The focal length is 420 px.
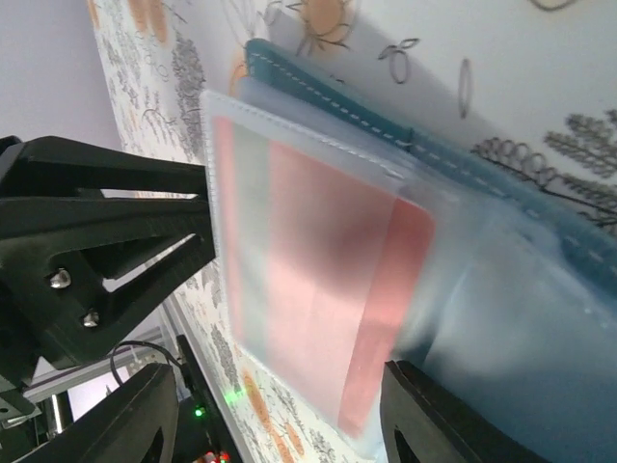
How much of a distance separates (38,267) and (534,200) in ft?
0.440

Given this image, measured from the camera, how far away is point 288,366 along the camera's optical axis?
0.409ft

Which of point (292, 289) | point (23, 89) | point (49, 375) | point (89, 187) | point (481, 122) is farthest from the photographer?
point (49, 375)

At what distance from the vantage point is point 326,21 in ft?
0.291

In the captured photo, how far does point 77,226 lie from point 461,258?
0.112 metres

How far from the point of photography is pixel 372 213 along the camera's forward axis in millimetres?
76

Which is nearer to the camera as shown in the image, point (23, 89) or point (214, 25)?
point (214, 25)

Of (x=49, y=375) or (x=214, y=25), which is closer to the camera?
(x=214, y=25)

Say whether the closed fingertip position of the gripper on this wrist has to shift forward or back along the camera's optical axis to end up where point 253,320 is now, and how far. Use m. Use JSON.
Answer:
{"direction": "forward", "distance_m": 0.033}

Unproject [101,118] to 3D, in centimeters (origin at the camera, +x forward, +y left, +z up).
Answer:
(48.8, 25.4, 13.9)

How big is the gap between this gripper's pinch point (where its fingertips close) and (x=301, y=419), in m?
0.111

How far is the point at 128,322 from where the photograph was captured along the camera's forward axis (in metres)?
0.152

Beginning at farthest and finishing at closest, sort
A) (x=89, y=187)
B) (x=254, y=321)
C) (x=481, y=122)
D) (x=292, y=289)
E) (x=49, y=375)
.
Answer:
1. (x=49, y=375)
2. (x=89, y=187)
3. (x=254, y=321)
4. (x=292, y=289)
5. (x=481, y=122)

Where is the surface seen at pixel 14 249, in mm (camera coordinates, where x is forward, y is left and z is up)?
(117, 88, -5)

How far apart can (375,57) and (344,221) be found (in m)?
0.032

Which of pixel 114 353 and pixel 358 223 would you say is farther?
pixel 114 353

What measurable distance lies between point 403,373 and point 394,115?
2.01 inches

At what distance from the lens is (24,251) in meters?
0.118

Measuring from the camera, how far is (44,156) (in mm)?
144

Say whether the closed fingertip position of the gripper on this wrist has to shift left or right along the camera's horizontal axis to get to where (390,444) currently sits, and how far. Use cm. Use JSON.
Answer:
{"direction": "right", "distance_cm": 2.4}

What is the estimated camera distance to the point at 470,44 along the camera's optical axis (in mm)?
63

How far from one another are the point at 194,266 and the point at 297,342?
59 millimetres

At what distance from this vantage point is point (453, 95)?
6.8 centimetres

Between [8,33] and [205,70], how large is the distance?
370 millimetres

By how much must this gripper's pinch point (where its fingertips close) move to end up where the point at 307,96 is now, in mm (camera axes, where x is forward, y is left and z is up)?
(1, -5, 66)

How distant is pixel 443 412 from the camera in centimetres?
6.8

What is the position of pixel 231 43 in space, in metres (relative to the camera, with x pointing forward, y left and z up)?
(0.132, 0.025, 0.060)
